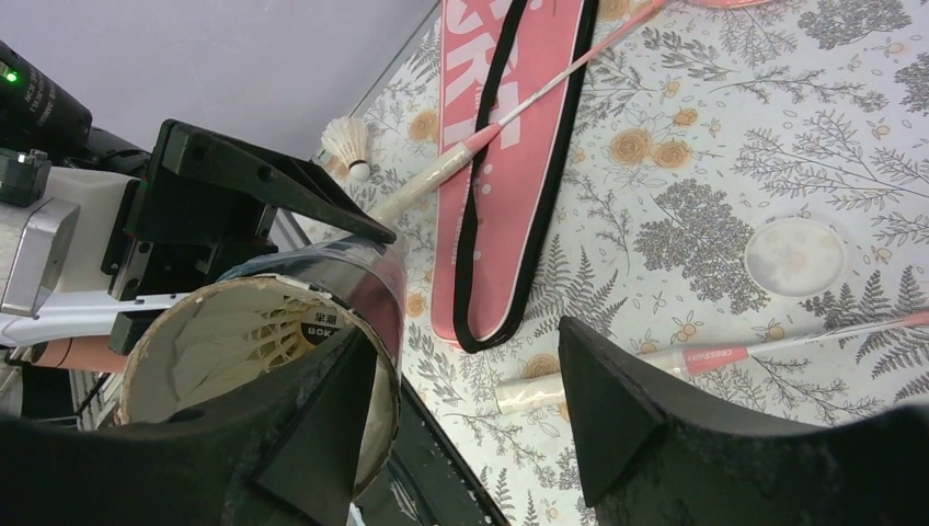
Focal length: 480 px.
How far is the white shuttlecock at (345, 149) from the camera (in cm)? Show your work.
Actual size ≈ 5.4 cm
Endpoints: (327, 150), (366, 148)
Apparent size = √((366 - 327)² + (150 - 148)²) = 39 px
Depth = focal length × actual size / apparent size = 480 × 5.4 / 39 = 66.5 cm
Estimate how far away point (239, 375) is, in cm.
14.4
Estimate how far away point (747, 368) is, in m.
0.361
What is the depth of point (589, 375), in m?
0.112
